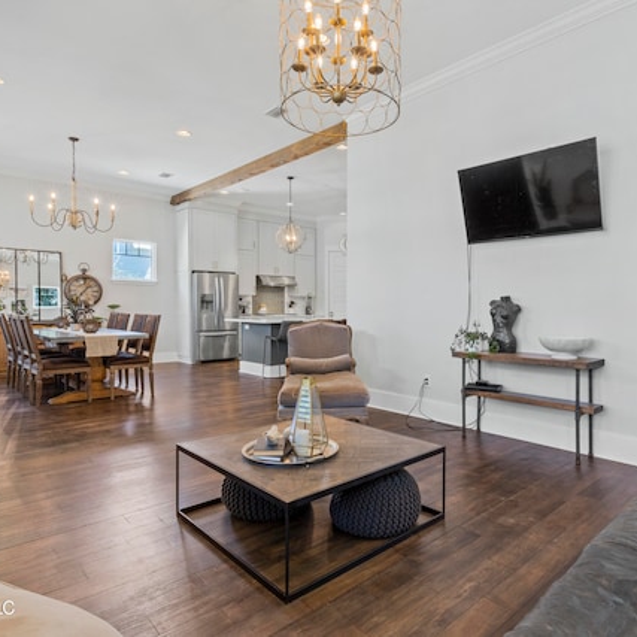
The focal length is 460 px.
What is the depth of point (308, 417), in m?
2.176
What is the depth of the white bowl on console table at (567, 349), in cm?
337.7
